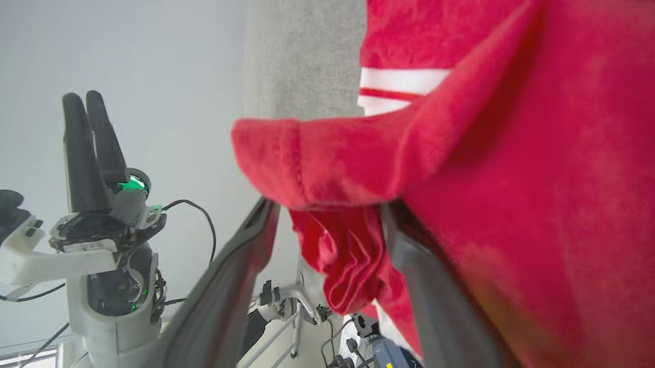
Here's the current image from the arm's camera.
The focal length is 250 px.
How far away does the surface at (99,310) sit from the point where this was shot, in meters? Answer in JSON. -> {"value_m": 0.220}
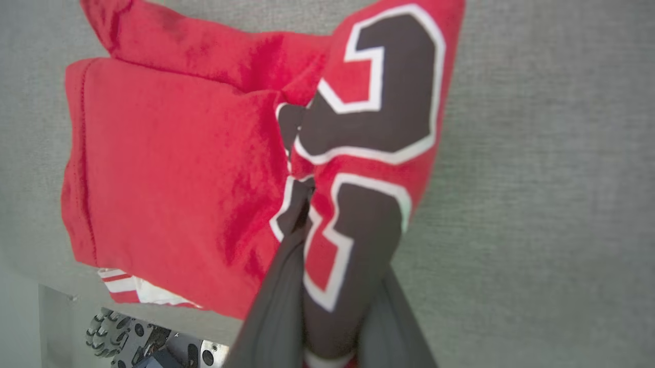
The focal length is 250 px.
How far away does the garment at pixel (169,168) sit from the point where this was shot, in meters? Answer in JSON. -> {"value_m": 0.135}
